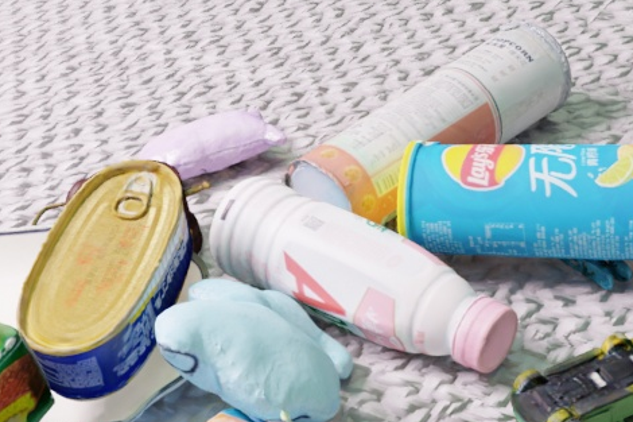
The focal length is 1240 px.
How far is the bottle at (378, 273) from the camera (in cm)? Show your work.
Opposite edges: (214, 207), (512, 343)
Real span across the line of sight ~ 19.6 cm
Span in the image = sqrt((512 - 214)**2 + (343 - 207)**2) = 328 px
Distance = focal length * real span / span in the image = 1240 * 19.6 / 328 = 74.1 cm
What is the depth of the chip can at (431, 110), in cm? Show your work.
Opposite edges: (309, 197), (557, 41)
Real span across the line of sight ~ 19.9 cm
Span in the image = sqrt((557 - 309)**2 + (197 - 41)**2) = 293 px
Distance = focal length * real span / span in the image = 1240 * 19.9 / 293 = 84.2 cm
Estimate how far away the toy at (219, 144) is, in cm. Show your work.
Opposite edges: (137, 157), (261, 116)
Real span across the line of sight ~ 9.6 cm
Span in the image = sqrt((261 - 137)**2 + (157 - 116)**2) = 131 px
Distance = focal length * real span / span in the image = 1240 * 9.6 / 131 = 90.9 cm
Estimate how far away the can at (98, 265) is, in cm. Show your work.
Opposite edges: (161, 163), (52, 390)
Real span across the line of sight ~ 14.5 cm
Span in the image = sqrt((161 - 52)**2 + (390 - 163)**2) = 252 px
Distance = focal length * real span / span in the image = 1240 * 14.5 / 252 = 71.3 cm
